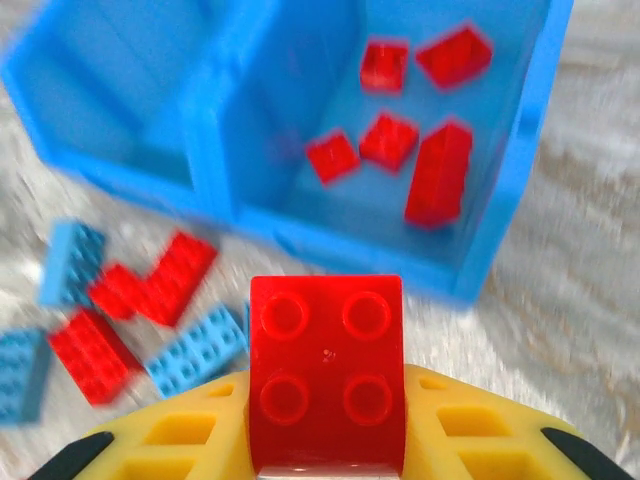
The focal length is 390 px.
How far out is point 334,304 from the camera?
7.7cm

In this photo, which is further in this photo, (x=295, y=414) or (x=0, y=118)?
(x=0, y=118)

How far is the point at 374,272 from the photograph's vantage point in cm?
21.2

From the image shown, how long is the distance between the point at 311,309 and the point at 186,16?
0.365 meters

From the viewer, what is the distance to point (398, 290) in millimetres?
77

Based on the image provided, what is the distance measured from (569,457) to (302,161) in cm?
26.0

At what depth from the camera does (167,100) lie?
349mm

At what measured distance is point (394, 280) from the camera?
7.7 centimetres

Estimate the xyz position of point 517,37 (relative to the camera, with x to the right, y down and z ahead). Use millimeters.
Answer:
(147, -152, 290)

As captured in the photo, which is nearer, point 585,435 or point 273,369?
point 273,369

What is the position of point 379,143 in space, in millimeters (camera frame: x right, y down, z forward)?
(40, -68, 272)

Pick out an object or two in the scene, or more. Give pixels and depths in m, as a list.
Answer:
- bright blue two-compartment plastic bin (520, 161): 0.152 m

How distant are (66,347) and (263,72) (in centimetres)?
22.5

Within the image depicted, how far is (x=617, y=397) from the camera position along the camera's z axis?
8.36 inches

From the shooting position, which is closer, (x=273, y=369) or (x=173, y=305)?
(x=273, y=369)

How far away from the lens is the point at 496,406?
7.0cm

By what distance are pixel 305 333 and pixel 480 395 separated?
0.117 ft

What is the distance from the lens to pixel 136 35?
307 mm
